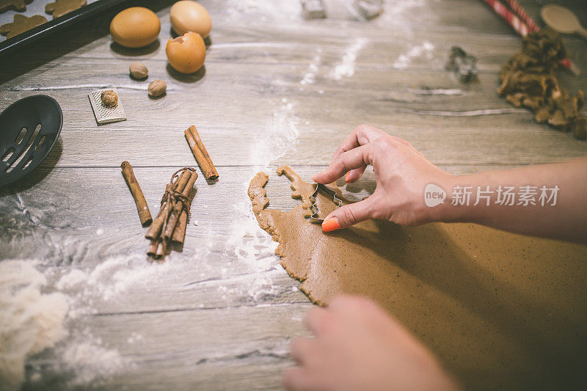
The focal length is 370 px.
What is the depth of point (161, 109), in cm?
40.9
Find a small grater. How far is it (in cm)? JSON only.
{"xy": [105, 110], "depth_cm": 39.0}
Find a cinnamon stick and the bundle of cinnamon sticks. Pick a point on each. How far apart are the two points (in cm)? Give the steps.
Cinnamon stick: at (166, 206), depth ≈ 33.5 cm
Bundle of cinnamon sticks: at (172, 213), depth ≈ 33.3 cm
Offset in the image plane ≈ 0.9 cm
Depth offset = 33.5 − 33.3 = 0.2 cm
Straight-line distance = √(offset in the image plane² + depth offset²) = √(0.9² + 0.2²) = 0.9 cm
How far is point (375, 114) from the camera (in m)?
0.455
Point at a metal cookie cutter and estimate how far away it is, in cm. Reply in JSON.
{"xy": [313, 202], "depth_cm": 36.8}
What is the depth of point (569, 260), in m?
0.370
